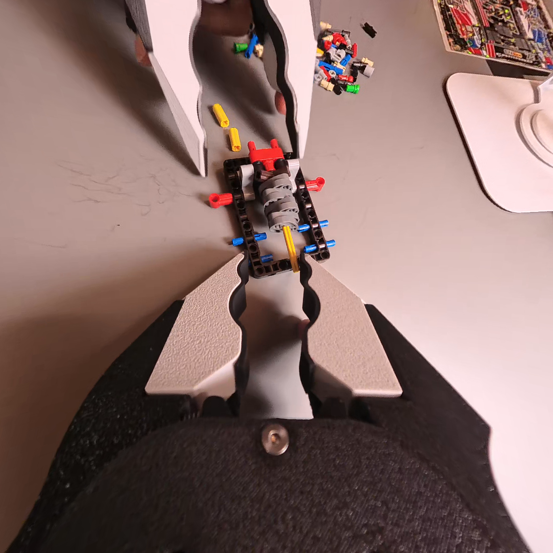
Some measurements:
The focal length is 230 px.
The spot at (384, 259) appears at a camera distance of 18.2 cm.
The spot at (545, 380) appears at a camera distance of 17.9 cm.
The spot at (163, 333) appears at a camera distance of 7.9 cm.
